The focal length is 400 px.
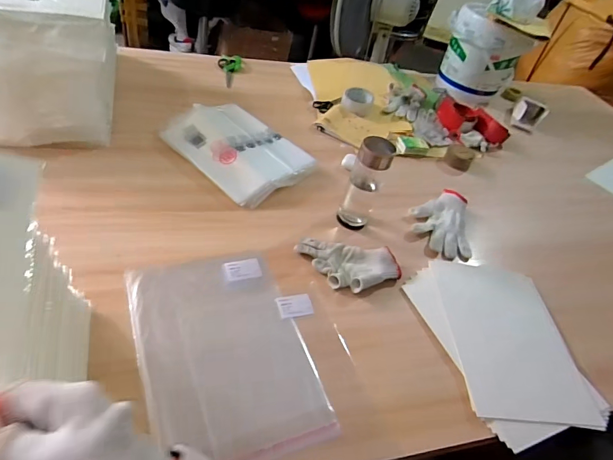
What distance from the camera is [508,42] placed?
47.00 inches

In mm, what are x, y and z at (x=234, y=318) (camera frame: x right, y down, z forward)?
(-113, 137, 622)

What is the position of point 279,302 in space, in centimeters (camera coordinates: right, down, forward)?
(-4.6, 12.1, 66.8)

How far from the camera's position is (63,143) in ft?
2.654

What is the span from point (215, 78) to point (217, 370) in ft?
2.880

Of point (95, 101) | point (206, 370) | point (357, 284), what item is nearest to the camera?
point (206, 370)

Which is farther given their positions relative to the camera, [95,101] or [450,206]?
[450,206]

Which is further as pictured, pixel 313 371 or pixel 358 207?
pixel 358 207

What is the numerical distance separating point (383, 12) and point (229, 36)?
1128 millimetres

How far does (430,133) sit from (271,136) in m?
0.478

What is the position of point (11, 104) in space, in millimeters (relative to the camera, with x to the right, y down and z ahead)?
(-567, -241, 741)

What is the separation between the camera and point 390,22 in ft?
4.432

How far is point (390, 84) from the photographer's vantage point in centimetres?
121.5

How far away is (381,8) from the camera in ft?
4.387

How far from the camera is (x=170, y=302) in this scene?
62.3cm

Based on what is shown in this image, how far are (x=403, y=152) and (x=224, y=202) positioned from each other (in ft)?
1.646

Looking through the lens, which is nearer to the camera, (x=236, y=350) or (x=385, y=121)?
(x=236, y=350)

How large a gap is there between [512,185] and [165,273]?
3.870ft

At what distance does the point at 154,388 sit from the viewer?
21.16 inches

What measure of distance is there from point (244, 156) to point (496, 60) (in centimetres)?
87.4

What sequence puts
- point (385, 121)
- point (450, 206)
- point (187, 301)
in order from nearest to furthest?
1. point (187, 301)
2. point (450, 206)
3. point (385, 121)

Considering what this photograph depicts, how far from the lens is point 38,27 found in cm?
70.0

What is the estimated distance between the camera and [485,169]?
3.569ft
